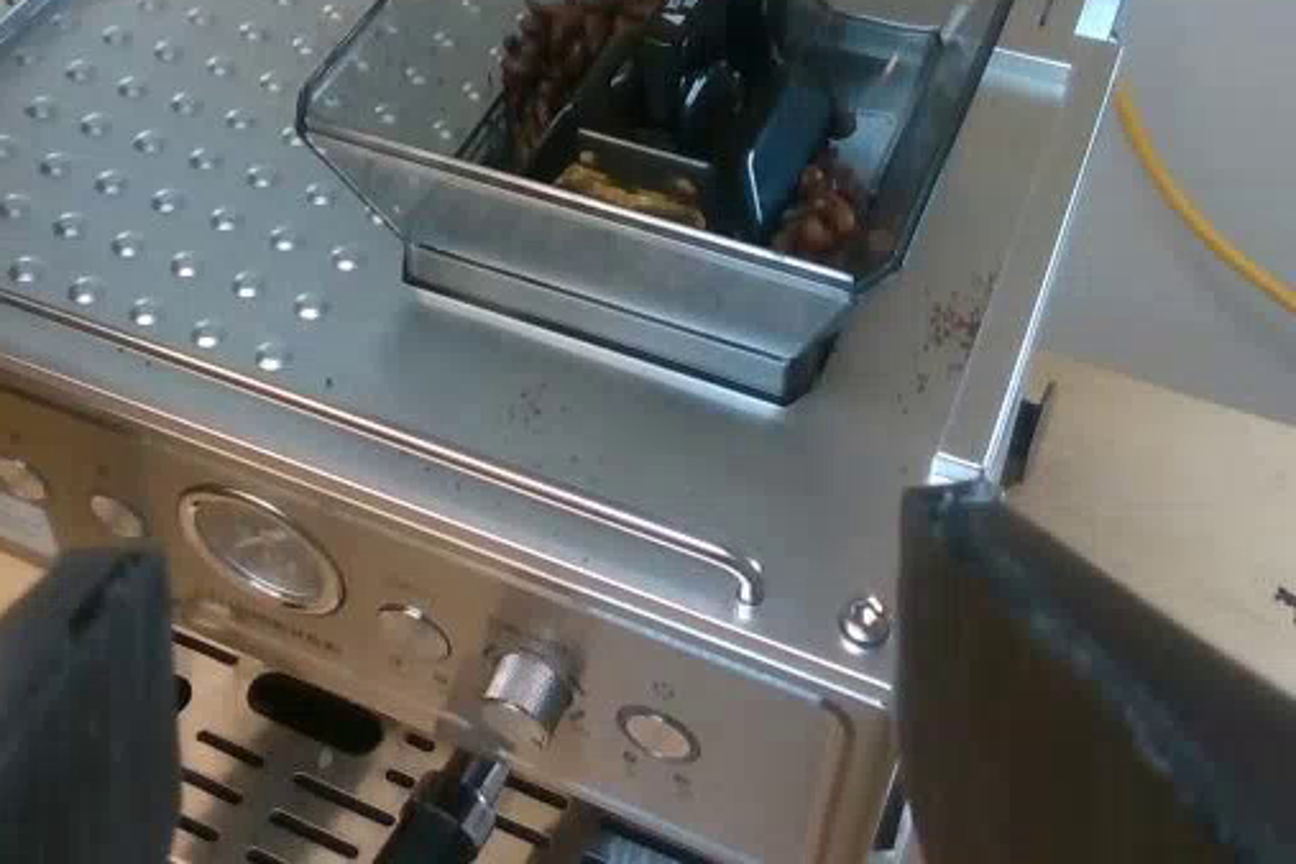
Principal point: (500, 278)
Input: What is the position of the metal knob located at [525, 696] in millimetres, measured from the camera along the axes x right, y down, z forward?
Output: (5, 94, 353)
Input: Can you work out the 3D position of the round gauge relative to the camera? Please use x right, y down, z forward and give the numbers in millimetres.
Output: (-63, 62, 380)
